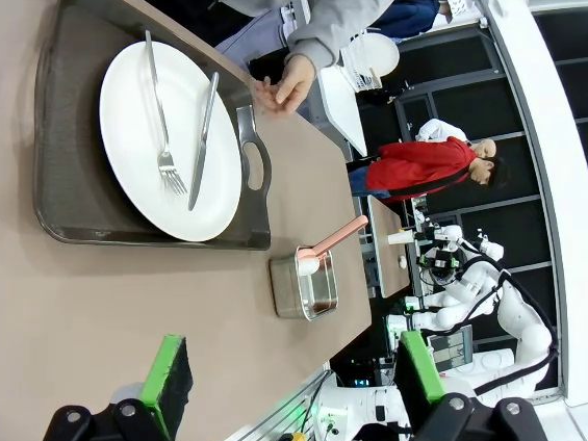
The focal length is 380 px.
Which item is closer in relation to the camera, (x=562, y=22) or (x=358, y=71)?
(x=358, y=71)

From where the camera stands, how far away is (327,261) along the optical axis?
0.751 metres

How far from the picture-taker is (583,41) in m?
3.572

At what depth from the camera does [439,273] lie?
1.145 meters

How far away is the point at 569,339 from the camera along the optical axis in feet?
11.712

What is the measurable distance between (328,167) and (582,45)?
5.041 metres

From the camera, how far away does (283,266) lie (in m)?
0.606

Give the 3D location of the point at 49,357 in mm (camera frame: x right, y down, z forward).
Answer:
(-199, 109, 248)

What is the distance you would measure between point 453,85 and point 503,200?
67.16 inches

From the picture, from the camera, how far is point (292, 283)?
1.958ft

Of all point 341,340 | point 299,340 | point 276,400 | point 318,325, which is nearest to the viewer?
point 276,400

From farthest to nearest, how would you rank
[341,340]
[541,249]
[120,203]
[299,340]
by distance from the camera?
[541,249]
[341,340]
[299,340]
[120,203]

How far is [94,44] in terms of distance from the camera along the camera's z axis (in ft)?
1.135

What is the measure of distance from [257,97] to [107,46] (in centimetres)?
38.1

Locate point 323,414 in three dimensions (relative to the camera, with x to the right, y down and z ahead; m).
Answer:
(0.086, 0.559, 0.990)

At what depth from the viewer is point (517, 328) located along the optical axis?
947mm

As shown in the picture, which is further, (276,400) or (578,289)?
(578,289)

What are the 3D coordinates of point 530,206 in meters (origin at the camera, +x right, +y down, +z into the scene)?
(3.071, -0.213, 4.257)

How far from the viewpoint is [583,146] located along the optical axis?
363.8cm

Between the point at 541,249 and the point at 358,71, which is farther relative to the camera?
the point at 541,249

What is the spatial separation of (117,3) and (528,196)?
5.092 metres

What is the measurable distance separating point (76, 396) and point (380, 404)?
2.927ft

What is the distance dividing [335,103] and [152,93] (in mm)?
1101
